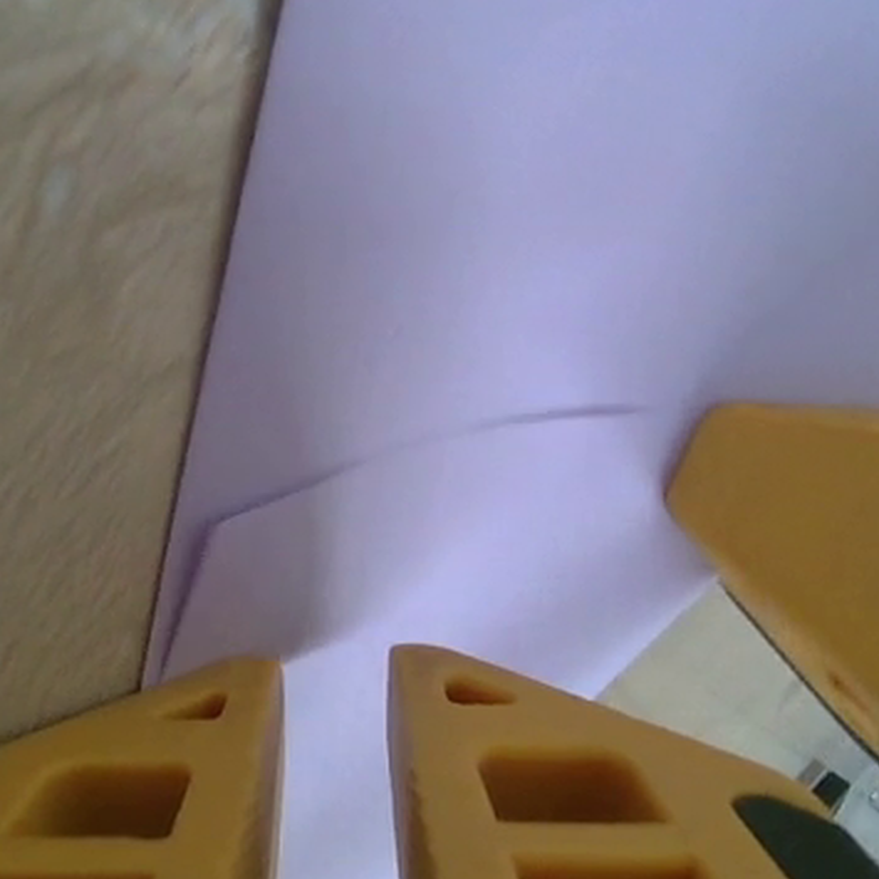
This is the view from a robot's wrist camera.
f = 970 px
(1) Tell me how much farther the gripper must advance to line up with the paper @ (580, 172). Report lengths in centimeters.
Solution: 2.4 centimeters.
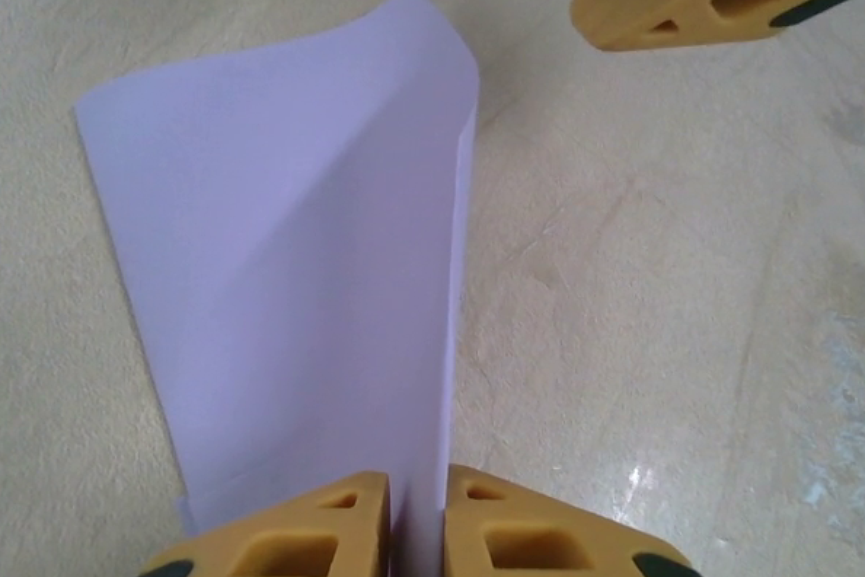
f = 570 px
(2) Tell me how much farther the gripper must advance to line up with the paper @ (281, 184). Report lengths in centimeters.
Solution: 6.4 centimeters.
